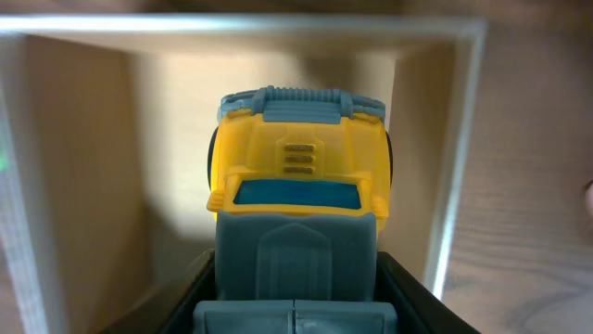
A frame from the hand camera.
- How far off is the spot at pixel (246,152) from whoever took this picture? Tell me briefly.
- About 0.085m.
- From the camera, how far is the spot at pixel (380,259)? Answer in a sentence.
- The camera is 0.089m from the spot at pixel (380,259).
- What depth would a depth sensor at the camera report for the spot at pixel (490,63)? Tell me briefly.
- Roughly 0.199m.
- From the camera, how far is the spot at pixel (212,122)? Tell me briefly.
- About 0.219m.
- Range to the spot at pixel (579,166)? Tell me briefly.
- 0.211m.
